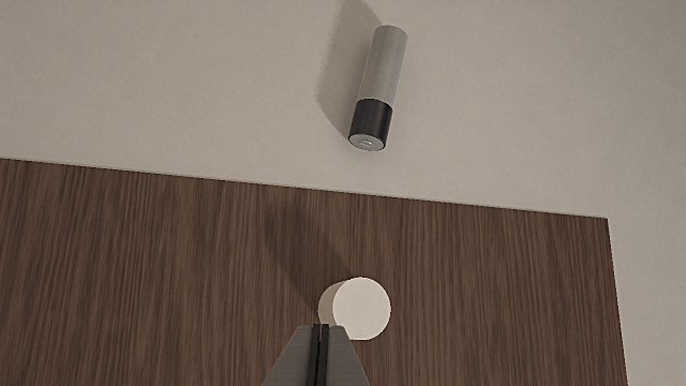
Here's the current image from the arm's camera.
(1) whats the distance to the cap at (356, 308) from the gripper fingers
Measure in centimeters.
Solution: 9.7
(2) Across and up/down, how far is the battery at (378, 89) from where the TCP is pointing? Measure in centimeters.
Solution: right 2.3 and up 4.5
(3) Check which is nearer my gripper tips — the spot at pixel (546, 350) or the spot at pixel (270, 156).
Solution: spot at pixel (270, 156)
